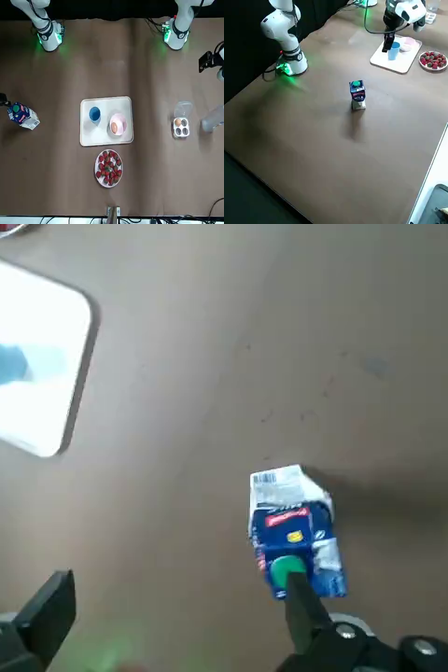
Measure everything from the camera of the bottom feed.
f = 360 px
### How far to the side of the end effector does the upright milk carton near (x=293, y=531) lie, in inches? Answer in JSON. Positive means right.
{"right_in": 3.9}

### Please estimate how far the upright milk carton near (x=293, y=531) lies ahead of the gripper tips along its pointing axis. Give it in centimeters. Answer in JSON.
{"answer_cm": 20.1}

